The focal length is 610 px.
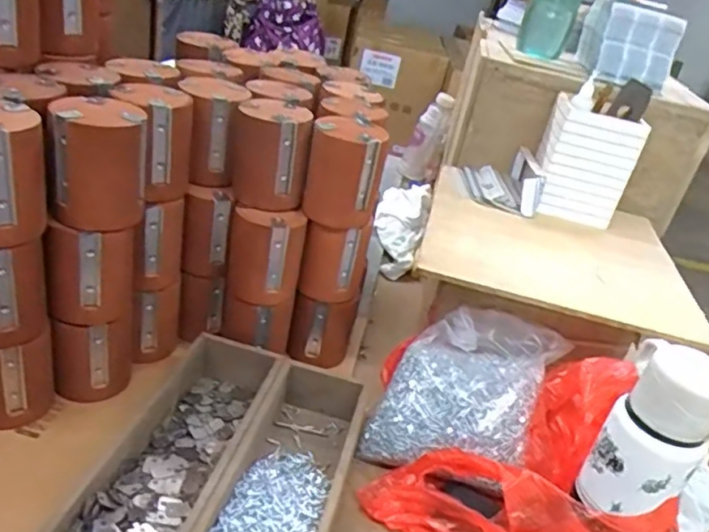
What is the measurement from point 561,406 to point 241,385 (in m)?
0.34

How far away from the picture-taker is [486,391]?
60.9 centimetres

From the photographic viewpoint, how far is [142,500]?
501 millimetres

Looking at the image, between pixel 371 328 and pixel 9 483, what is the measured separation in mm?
456

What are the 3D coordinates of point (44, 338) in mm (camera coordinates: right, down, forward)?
(-279, 65, 550)

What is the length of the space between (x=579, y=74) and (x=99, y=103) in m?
0.61

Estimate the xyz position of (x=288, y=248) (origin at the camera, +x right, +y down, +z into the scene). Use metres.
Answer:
(-0.069, -0.018, 0.630)

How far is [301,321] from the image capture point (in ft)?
2.33

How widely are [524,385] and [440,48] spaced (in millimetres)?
2138

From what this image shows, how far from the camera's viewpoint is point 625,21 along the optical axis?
78.0 cm

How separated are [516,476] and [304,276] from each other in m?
0.30

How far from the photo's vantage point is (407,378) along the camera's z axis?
0.64 meters

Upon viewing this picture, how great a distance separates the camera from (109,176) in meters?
0.50

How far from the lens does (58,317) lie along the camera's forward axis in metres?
0.55

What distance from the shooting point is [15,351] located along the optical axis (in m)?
0.54

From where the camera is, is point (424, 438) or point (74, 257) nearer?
point (74, 257)

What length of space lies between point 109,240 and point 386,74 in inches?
75.11

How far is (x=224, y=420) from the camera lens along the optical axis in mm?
620

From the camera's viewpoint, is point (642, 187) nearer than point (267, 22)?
Yes

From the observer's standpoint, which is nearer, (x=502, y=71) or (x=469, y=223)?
(x=469, y=223)

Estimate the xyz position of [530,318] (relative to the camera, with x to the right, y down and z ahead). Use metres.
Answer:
(0.191, 0.057, 0.655)

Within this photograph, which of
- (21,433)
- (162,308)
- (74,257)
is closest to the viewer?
(74,257)

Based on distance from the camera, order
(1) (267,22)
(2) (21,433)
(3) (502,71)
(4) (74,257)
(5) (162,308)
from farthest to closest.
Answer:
(1) (267,22) → (3) (502,71) → (5) (162,308) → (2) (21,433) → (4) (74,257)
